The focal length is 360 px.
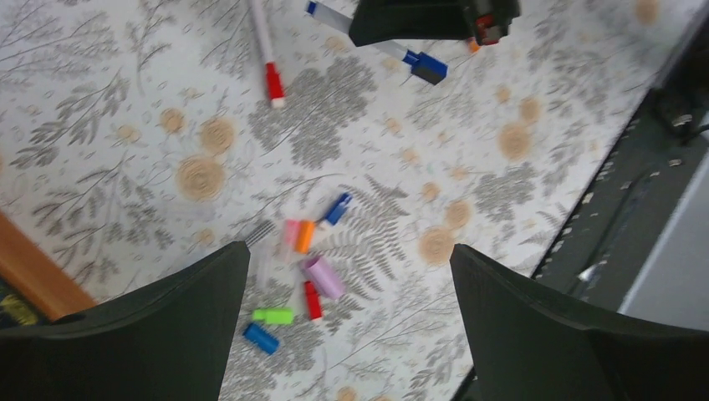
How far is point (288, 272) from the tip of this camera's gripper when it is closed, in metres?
0.201

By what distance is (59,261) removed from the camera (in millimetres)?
290

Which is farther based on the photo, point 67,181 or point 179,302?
point 67,181

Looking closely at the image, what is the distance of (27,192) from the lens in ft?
0.933

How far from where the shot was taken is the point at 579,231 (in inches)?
16.40

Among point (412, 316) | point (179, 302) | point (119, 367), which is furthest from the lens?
point (412, 316)

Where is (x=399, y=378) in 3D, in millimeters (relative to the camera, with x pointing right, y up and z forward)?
(44, -176, 362)

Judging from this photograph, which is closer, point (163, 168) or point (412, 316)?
point (163, 168)

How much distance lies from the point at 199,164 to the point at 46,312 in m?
0.151

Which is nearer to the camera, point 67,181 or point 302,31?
point 67,181

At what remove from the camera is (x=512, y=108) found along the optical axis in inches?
15.59

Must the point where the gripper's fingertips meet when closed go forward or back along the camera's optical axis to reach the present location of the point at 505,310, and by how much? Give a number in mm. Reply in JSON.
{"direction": "back", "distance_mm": 52}

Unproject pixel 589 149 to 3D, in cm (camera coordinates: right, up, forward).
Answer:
(27.7, 6.5, 42.2)

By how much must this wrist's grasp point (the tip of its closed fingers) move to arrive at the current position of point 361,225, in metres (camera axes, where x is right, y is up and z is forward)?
(0.008, -0.002, 0.204)

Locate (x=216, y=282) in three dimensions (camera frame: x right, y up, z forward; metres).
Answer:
(-0.045, -0.025, 0.114)

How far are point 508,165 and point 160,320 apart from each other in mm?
385

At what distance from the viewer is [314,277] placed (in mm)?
324

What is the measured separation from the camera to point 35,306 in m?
0.243

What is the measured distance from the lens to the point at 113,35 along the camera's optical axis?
0.983 ft

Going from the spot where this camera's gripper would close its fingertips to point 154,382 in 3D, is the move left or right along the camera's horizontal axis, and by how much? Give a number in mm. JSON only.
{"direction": "left", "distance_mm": 43}

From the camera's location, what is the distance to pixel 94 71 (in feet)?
0.972

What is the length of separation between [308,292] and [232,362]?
92 millimetres

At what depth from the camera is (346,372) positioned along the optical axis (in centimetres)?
34.9

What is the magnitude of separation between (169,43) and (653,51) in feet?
1.823

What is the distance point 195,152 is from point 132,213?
0.240 feet

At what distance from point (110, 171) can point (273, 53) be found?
175mm

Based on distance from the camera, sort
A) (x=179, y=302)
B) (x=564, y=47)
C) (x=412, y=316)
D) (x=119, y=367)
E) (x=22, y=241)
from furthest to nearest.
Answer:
1. (x=564, y=47)
2. (x=412, y=316)
3. (x=22, y=241)
4. (x=179, y=302)
5. (x=119, y=367)
